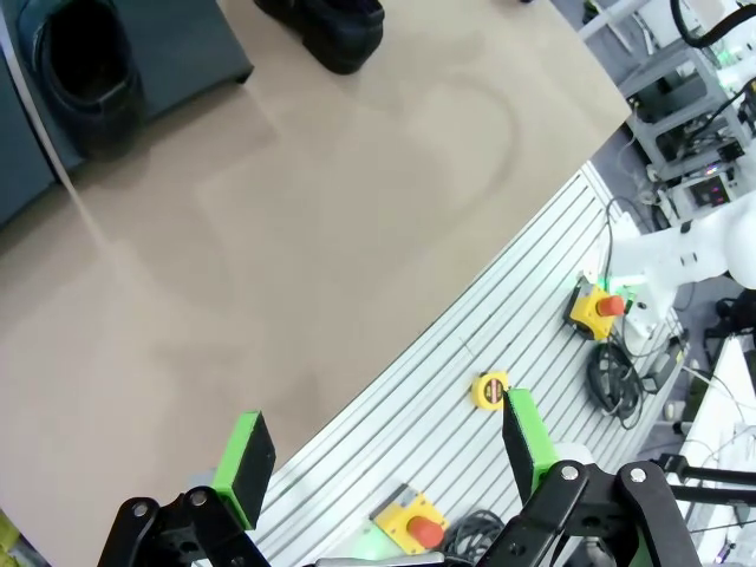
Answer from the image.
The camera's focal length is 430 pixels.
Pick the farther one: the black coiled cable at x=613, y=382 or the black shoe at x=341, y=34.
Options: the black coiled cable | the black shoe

the black coiled cable

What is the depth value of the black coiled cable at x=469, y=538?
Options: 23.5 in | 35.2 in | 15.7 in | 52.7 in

23.5 in

